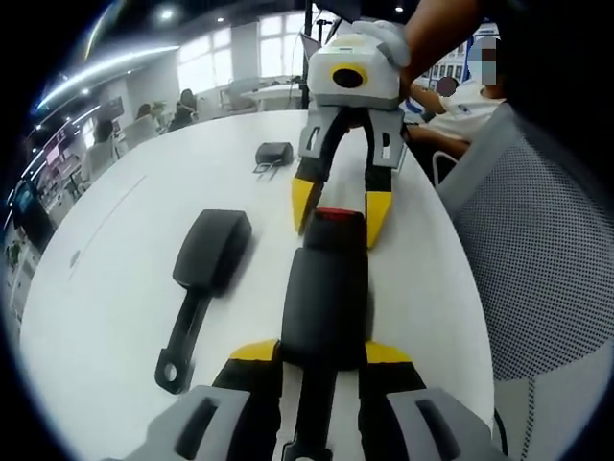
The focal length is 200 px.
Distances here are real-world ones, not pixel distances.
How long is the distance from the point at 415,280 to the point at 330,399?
11.9 cm

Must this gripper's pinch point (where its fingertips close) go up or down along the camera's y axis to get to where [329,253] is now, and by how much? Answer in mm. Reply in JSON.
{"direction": "up", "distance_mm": 55}

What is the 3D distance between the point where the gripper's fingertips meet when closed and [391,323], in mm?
57

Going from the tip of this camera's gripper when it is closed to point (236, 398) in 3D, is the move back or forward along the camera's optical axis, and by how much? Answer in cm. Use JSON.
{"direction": "back", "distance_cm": 6.2}

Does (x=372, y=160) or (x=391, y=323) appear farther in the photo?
(x=372, y=160)

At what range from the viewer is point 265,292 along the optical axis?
15.4 cm

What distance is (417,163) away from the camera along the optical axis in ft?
1.070

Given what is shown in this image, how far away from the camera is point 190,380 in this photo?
10.1cm

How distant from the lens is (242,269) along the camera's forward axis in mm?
167

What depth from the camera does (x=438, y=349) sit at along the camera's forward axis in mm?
121

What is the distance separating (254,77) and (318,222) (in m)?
4.750

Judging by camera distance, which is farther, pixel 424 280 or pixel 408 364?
pixel 424 280

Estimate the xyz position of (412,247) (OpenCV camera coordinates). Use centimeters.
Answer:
(9.4, 0.0, 18.9)

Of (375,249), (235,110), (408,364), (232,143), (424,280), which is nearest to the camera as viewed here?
(408,364)

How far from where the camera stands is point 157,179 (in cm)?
29.3

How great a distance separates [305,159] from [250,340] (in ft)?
0.528

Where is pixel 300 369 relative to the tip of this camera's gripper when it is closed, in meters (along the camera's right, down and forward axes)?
(-0.015, 0.021, 0.000)

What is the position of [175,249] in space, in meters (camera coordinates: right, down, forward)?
(-0.153, 0.002, 0.179)

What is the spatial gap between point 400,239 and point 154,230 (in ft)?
0.962

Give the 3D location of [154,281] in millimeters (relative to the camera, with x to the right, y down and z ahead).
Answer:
(-161, 34, 151)

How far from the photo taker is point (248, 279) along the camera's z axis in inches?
6.33

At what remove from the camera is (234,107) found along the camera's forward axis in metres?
3.095

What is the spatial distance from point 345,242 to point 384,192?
56 millimetres

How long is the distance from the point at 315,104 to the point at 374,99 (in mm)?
64

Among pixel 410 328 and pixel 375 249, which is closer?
pixel 410 328

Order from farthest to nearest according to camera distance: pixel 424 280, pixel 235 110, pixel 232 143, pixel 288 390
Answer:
1. pixel 235 110
2. pixel 232 143
3. pixel 424 280
4. pixel 288 390

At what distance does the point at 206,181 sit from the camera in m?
0.269
